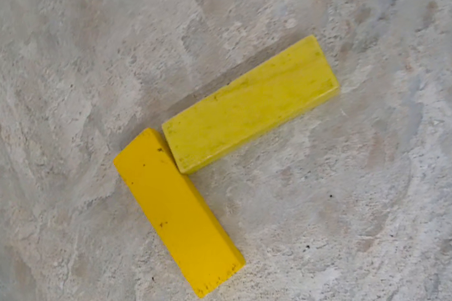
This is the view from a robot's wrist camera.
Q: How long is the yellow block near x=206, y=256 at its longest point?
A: 0.087 m.
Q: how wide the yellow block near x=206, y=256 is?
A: 0.030 m.
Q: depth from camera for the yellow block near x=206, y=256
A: 0.214 m.
